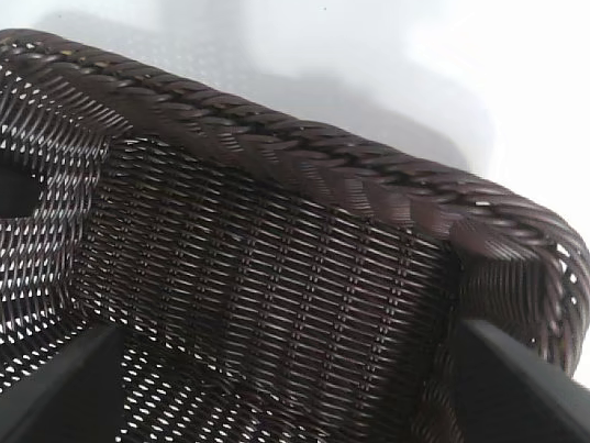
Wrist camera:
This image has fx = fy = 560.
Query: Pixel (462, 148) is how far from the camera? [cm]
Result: About 31.8 cm.
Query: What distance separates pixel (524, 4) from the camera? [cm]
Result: Roughly 31.6 cm.
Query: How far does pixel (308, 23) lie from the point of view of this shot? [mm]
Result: Pixel (308, 23) sits about 340 mm away.
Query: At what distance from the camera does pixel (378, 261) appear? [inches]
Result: It's roughly 12.2 in from the lens.
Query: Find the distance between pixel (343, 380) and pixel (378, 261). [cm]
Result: About 6.9 cm.
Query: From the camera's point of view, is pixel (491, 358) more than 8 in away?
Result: nope
